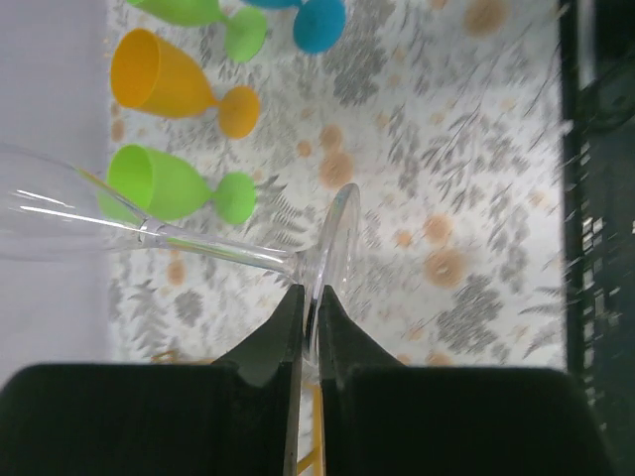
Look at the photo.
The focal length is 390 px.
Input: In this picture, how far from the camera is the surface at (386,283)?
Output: 44.1 cm.
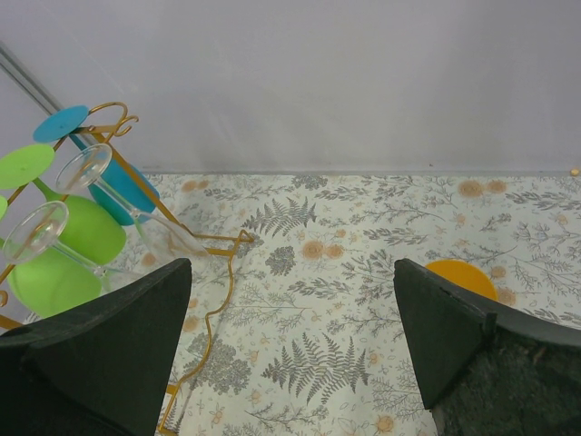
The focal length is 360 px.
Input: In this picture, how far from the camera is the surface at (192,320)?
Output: 62.7 cm.
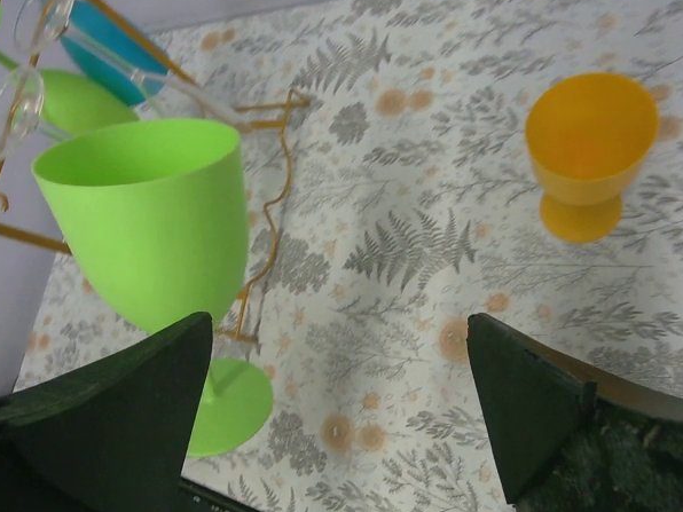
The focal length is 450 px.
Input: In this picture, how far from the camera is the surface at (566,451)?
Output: 8.2 cm.
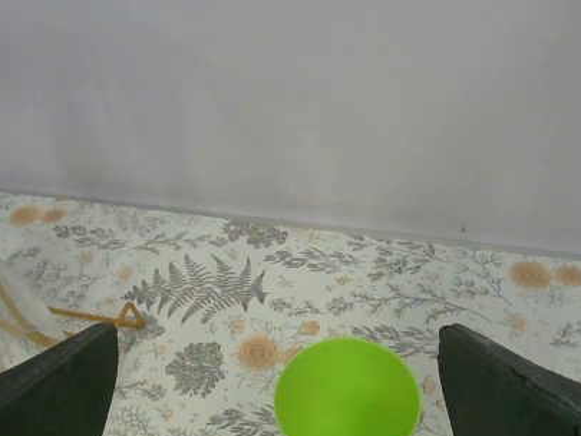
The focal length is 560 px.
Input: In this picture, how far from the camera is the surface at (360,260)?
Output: 61.8 cm.
